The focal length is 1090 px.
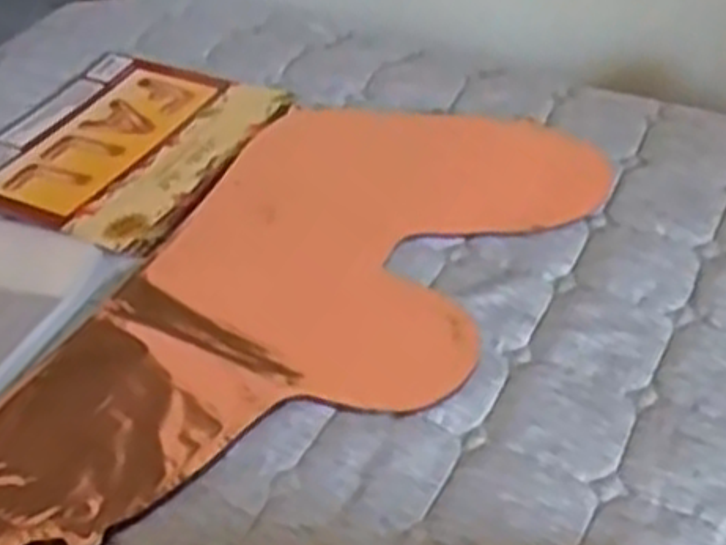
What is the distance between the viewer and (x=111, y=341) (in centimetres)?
57.1

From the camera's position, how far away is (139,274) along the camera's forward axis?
1.991 ft

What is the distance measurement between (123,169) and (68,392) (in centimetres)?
20.3

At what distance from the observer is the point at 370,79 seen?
77.5 centimetres

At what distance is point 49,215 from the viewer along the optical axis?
2.144ft

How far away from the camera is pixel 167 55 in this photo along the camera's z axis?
0.81 metres

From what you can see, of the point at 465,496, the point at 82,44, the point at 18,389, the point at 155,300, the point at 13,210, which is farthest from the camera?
the point at 82,44

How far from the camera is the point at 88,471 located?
493 mm

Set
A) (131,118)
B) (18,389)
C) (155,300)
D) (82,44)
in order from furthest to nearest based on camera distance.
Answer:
1. (82,44)
2. (131,118)
3. (155,300)
4. (18,389)

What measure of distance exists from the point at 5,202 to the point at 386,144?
0.25 metres

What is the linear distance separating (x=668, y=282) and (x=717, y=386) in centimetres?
8.1

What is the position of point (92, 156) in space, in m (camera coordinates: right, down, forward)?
(-0.177, -0.076, 0.705)

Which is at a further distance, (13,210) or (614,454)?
(13,210)

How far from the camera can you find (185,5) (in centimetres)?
87.7

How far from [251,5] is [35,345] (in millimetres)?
421

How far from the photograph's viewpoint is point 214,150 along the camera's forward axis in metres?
0.70

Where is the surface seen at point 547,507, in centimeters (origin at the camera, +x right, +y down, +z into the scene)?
(8.1, 10.4, 48.2)

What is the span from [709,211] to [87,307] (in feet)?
1.19

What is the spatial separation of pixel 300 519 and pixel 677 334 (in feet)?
0.73

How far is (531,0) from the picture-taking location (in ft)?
3.85

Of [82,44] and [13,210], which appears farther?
[82,44]

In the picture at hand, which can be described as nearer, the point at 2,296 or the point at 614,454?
the point at 614,454

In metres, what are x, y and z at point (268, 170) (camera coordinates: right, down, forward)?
(-0.060, -0.064, 0.684)
